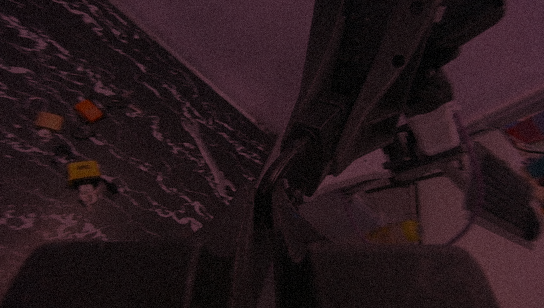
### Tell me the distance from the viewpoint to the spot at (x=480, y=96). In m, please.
From where the picture was taken, the spot at (x=480, y=96) is about 0.670 m away.

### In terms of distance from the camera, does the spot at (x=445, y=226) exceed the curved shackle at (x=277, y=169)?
yes

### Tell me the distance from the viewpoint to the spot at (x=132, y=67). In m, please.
The camera sees the spot at (x=132, y=67) at a depth of 0.674 m.

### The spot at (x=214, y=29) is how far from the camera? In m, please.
The z-distance from the camera to the spot at (x=214, y=29) is 0.746 m.

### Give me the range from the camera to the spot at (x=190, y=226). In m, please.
The distance from the camera to the spot at (x=190, y=226) is 0.585 m.

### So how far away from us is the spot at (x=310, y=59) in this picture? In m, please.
In this image, the depth of the spot at (x=310, y=59) is roughly 0.195 m.

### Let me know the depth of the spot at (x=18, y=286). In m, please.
In this image, the depth of the spot at (x=18, y=286) is roughly 0.030 m.

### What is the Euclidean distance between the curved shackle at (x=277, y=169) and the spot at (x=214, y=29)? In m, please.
Taking depth into account, the curved shackle at (x=277, y=169) and the spot at (x=214, y=29) are 0.709 m apart.

